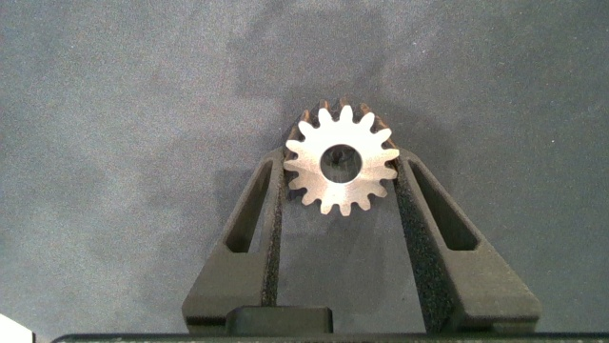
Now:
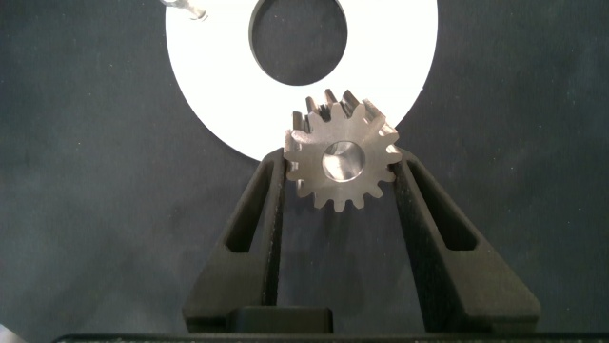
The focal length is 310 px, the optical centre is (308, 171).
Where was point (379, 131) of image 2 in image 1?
moved
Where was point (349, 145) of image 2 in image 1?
moved
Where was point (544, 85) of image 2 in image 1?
out of view
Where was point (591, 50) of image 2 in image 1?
out of view
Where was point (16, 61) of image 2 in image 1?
out of view
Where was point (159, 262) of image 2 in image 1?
[59, 136]
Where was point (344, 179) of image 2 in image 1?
moved
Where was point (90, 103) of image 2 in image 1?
out of view
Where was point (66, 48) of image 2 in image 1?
out of view
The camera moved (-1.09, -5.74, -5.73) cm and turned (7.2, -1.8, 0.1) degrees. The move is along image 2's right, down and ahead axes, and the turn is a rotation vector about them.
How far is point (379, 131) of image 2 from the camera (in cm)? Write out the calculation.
Match in image 1: it moved, so can't triangulate
Estimated depth: about 10.4 cm
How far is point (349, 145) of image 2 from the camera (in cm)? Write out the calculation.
Match in image 1: it moved, so can't triangulate
Estimated depth: about 11.0 cm
